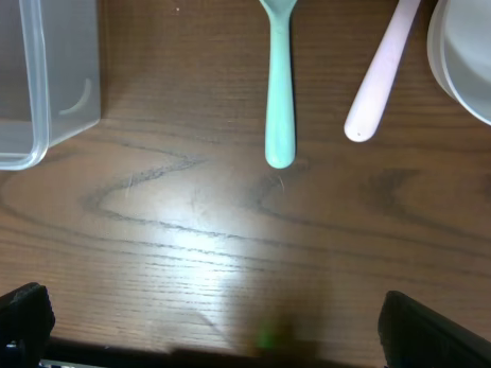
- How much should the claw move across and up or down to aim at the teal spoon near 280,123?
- 4.9 centimeters right; 1.2 centimeters up
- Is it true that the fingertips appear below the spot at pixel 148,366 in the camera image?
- no
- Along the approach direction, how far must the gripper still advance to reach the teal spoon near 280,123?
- 17.3 centimeters
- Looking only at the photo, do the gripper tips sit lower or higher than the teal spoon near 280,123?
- lower
